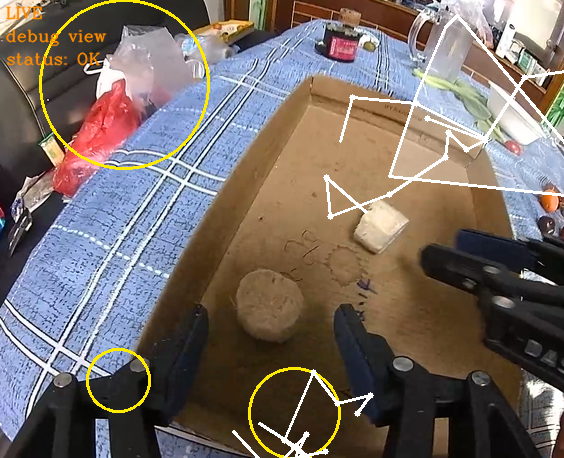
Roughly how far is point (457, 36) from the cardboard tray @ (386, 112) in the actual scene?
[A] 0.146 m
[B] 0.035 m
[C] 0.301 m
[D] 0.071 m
C
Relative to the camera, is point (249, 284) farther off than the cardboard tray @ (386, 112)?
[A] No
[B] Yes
A
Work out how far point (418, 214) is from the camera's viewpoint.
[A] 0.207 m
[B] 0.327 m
A
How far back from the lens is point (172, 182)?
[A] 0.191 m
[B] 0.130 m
A
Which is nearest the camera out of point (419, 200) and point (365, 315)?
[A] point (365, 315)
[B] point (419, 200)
A
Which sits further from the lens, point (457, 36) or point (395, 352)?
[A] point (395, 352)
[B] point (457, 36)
B
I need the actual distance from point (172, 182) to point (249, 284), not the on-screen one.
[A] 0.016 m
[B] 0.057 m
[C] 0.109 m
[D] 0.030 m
C
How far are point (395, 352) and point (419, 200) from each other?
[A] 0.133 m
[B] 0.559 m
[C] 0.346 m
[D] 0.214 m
A
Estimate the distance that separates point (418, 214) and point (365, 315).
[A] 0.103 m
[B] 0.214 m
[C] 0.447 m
A
